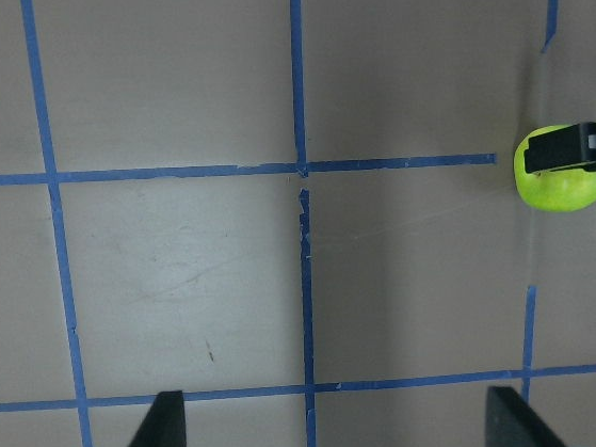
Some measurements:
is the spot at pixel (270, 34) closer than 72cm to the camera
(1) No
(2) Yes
(2) Yes
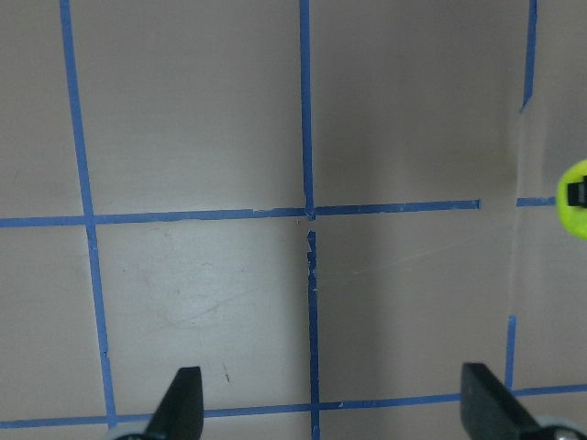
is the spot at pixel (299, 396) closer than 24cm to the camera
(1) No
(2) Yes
(1) No
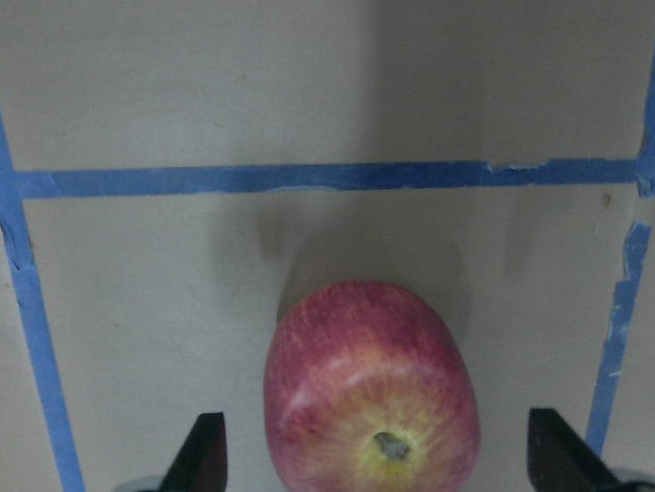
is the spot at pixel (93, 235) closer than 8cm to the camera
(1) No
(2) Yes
(1) No
